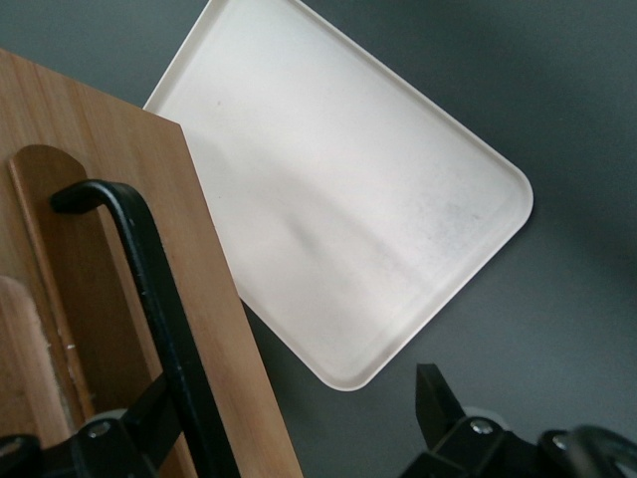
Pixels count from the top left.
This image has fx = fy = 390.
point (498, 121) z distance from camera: 33 cm
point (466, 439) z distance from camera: 9 cm
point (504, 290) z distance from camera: 34 cm
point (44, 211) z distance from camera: 14 cm
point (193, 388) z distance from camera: 12 cm
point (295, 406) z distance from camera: 41 cm
